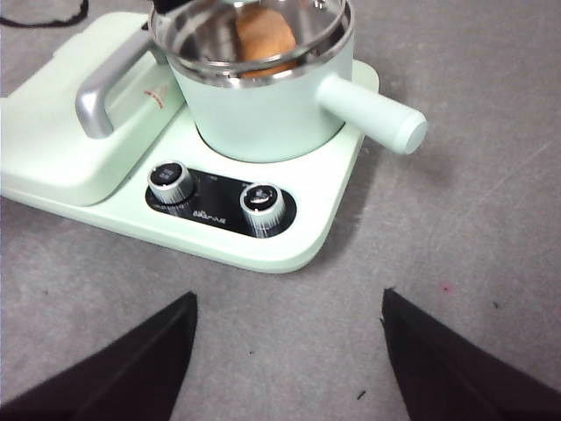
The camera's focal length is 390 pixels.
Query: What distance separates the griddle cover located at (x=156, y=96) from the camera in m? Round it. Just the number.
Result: 0.37
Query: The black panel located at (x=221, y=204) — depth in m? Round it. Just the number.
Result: 0.33
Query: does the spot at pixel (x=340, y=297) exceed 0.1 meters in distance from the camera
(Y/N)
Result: Y.
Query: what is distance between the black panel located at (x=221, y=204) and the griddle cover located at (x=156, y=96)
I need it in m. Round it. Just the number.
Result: 0.13
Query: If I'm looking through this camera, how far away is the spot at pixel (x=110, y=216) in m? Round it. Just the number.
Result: 0.33
